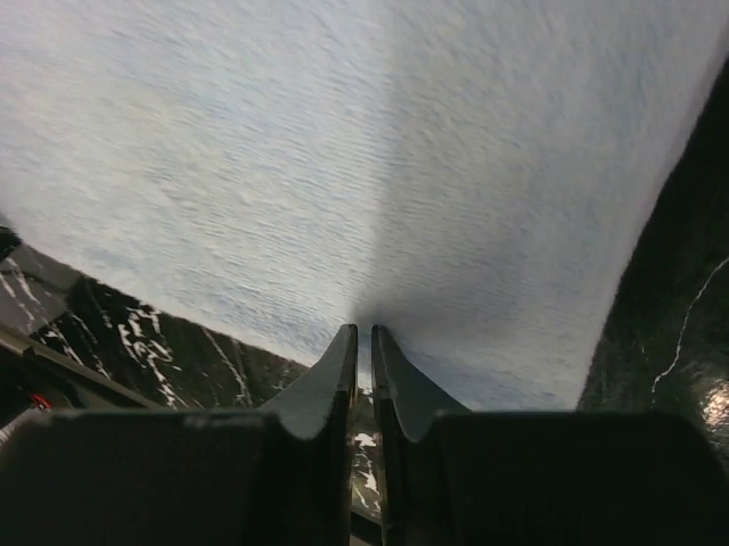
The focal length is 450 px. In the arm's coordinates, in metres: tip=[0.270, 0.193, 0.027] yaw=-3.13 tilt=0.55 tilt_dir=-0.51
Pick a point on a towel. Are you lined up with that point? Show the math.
Towel: pixel (439, 171)
Spot straight below the gripper: (379, 316)
Gap right in the picture ~ 0.017 m
Gap up in the picture ~ 0.057 m
Picture right, in the arm's axes = (cos(yaw), sin(yaw)) = (cos(-3.13), sin(-3.13)) = (-1.000, -0.012)
Picture up, in the arm's axes = (-sin(yaw), cos(yaw)) = (0.012, -1.000)
Move = gap right * picture right + gap up * picture up = 0.017 * (-1.000, -0.012) + 0.057 * (0.012, -1.000) = (-0.016, -0.057) m
New position = tip + move = (0.270, 0.193) + (-0.016, -0.057) = (0.254, 0.136) m
Length of the move = sqrt((-0.016)**2 + (-0.057)**2) = 0.059 m
Lined up (within 0.02 m)? 0.059 >= 0.02, so no
